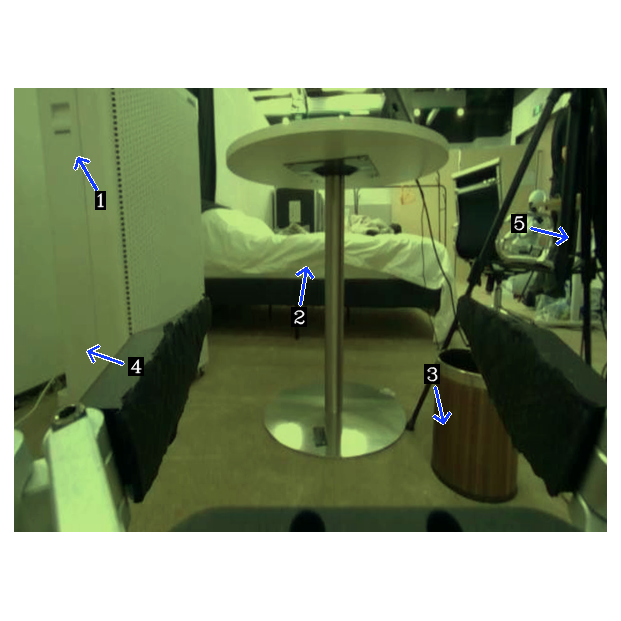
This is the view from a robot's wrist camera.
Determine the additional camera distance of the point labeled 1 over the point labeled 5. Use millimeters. About 210 millimetres
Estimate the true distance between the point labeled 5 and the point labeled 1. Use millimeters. About 1551 millimetres
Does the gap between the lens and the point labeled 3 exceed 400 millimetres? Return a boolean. True
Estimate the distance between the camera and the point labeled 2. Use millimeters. About 2385 millimetres
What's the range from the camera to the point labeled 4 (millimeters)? About 1127 millimetres
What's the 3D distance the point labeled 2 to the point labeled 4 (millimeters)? About 1529 millimetres
